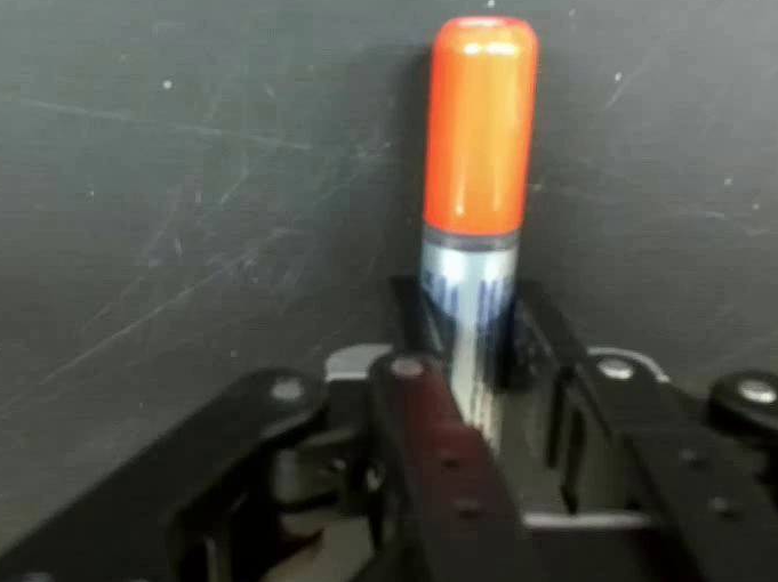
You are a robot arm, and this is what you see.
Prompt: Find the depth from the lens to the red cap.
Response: 15 cm.

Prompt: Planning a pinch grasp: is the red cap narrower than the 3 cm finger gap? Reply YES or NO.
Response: YES.

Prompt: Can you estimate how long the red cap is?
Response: 4 cm.

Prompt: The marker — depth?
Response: 15 cm.

